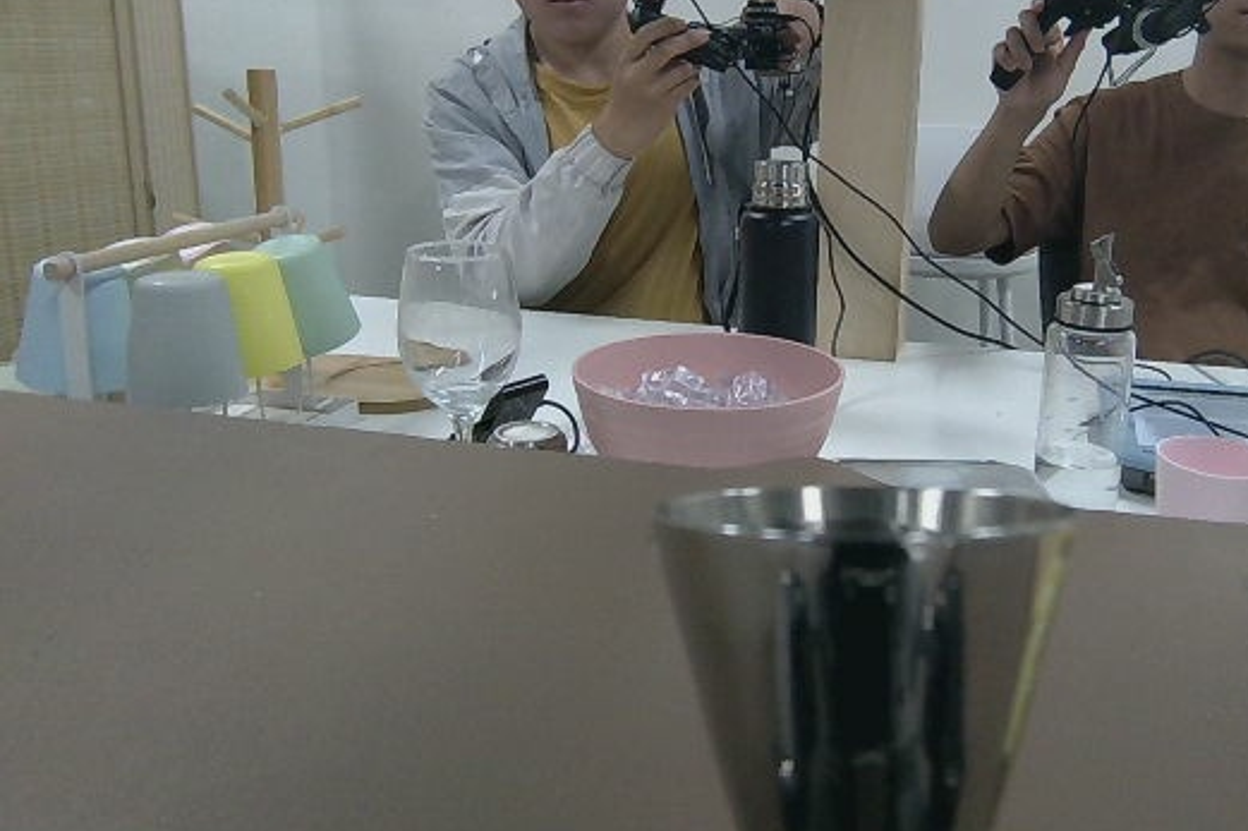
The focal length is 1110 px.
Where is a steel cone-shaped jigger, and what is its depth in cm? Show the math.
Location: (865, 628)
Edge pixels: (700, 690), (1028, 690)
Size in the image = 1028 - 700 = 328 px
Real size ~ 3.7 cm
Depth = focal length * real size / size in the image = 1110 * 3.7 / 328 = 12.5 cm
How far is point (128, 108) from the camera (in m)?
1.813
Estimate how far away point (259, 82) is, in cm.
97.2
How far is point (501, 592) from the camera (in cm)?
45.7
